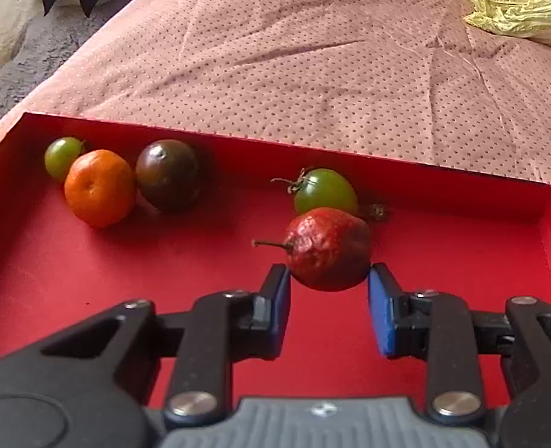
further back: pixel (117,417) or pixel (481,193)	Pixel (481,193)
pixel (120,57)/pixel (448,230) closer to camera	Pixel (448,230)
pixel (211,214) depth	24.3 cm
camera-to-pixel (265,133) distance	28.5 cm
distance from camera to pixel (43,129)	24.8 cm
